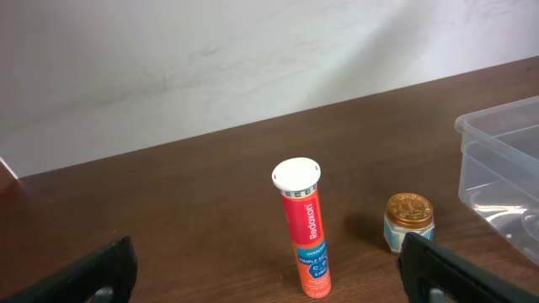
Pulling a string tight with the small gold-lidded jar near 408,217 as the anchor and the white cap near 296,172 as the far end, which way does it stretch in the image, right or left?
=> Left.
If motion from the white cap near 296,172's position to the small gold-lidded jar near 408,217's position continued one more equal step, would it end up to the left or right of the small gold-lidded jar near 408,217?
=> Right.
